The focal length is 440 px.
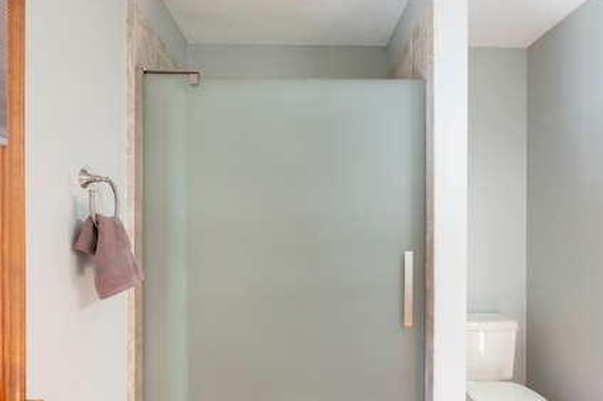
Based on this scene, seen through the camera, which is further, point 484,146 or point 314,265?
point 484,146

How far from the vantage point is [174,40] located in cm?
256

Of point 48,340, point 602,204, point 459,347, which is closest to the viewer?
point 48,340

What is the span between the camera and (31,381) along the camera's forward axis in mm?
1029

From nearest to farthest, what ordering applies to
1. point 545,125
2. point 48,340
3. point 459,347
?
1. point 48,340
2. point 459,347
3. point 545,125

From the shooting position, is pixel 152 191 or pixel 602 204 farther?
pixel 602 204

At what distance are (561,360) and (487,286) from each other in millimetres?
554

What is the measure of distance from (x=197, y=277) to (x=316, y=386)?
2.32ft

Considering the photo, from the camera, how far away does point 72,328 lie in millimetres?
1254

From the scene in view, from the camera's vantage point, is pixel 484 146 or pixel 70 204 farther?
pixel 484 146

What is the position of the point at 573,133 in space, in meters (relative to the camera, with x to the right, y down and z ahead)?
(1.45, -0.35, 2.47)

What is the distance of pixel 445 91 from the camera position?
1832mm

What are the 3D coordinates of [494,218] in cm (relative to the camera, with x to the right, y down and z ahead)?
(123, 12, 287)

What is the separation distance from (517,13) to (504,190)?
103cm

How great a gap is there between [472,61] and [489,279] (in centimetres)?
140

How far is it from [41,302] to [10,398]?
0.24 metres

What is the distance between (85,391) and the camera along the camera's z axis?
4.37ft

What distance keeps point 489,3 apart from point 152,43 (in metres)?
1.72

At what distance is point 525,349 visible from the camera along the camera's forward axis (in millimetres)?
2820

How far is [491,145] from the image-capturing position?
115 inches

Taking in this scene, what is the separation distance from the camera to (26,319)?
1.01 meters

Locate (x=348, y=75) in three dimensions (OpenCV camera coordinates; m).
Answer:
(0.31, -0.83, 3.00)

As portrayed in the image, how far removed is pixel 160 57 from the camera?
2239mm
